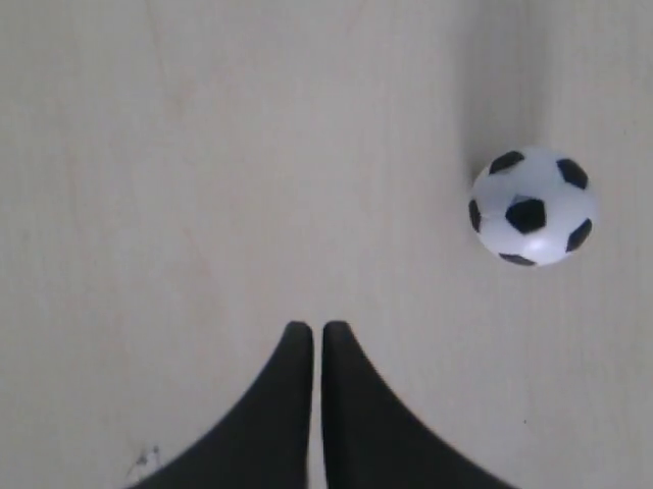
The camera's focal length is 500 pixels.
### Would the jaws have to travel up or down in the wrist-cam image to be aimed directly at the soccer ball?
Up

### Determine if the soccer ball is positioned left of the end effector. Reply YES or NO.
NO

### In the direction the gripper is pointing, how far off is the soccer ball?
0.030 meters

